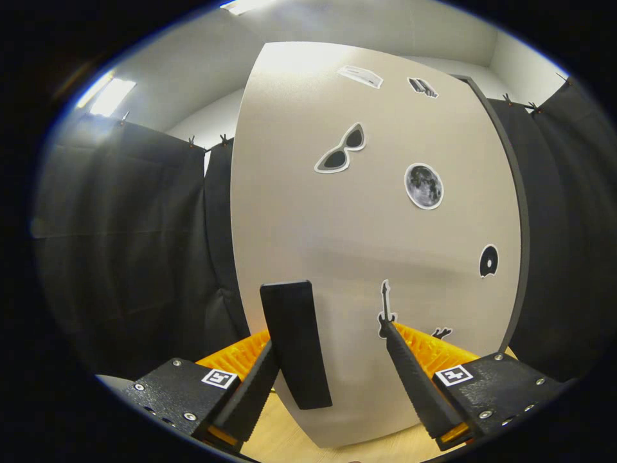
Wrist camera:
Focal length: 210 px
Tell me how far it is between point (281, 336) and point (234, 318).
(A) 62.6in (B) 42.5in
B
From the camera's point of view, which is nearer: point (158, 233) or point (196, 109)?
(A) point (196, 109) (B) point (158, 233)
B
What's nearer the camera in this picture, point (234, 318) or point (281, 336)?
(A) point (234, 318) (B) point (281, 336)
B
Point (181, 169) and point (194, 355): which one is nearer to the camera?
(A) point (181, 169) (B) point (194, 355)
B
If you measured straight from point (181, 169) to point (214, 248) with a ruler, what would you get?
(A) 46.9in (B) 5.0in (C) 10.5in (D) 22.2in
D
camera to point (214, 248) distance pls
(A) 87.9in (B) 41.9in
B
